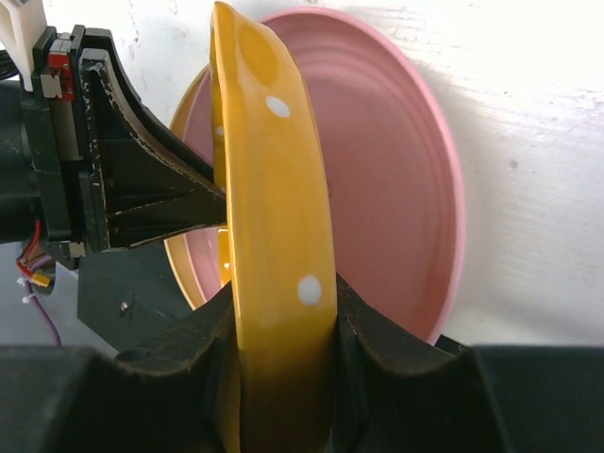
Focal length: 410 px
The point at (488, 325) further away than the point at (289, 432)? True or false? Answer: true
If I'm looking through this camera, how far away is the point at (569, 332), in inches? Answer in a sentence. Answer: The estimated depth of the point at (569, 332) from the camera is 7.3 inches.
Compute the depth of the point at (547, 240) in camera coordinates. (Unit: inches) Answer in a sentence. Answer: The picture puts the point at (547, 240) at a depth of 7.3 inches.
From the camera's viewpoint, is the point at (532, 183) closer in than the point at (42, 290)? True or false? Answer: true
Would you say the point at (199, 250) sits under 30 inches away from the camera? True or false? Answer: true
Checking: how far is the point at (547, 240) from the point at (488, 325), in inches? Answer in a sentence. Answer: Measured in 3D, the distance from the point at (547, 240) to the point at (488, 325) is 2.0 inches.
